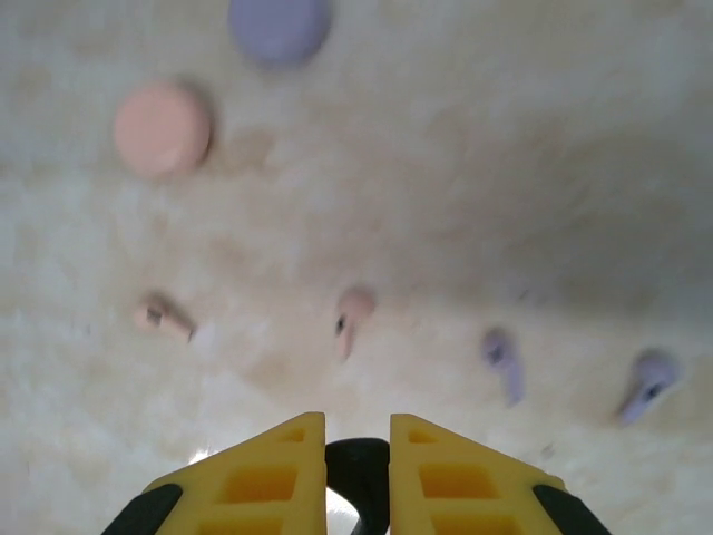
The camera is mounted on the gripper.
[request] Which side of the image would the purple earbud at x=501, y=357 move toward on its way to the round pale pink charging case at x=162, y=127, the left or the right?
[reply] left
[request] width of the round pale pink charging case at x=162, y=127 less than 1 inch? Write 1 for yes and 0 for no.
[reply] 0
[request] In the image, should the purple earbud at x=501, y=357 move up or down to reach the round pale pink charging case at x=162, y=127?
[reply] up
